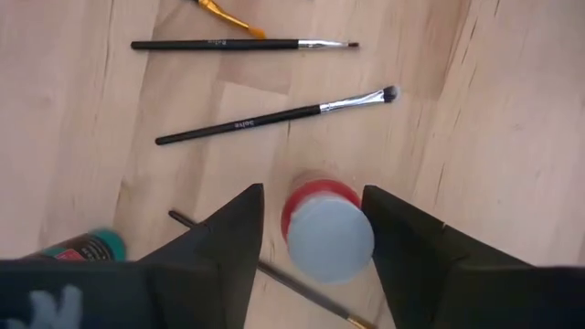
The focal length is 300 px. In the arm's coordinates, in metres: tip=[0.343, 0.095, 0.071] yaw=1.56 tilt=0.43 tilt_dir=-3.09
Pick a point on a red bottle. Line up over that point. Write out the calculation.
Red bottle: pixel (326, 228)
Going straight down, the gripper lands at: (318, 216)
Offset right in the picture ≈ 0.001 m
Offset up in the picture ≈ -0.001 m
Picture right, in the arm's axes = (cos(yaw), sin(yaw)) = (cos(1.56), sin(1.56)) = (0.011, 1.000)
Picture up, in the arm's axes = (-sin(yaw), cos(yaw)) = (-1.000, 0.011)
Move = offset right × picture right + offset up × picture up = 0.001 × (0.011, 1.000) + (-0.001) × (-1.000, 0.011) = (0.001, 0.001) m
New position = tip + move = (0.343, 0.095) + (0.001, 0.001) = (0.344, 0.096) m
Length of the move = √(0.001² + 0.001²) = 0.001 m
Lined up before moving (within 0.02 m)? 0.001 < 0.02, so yes
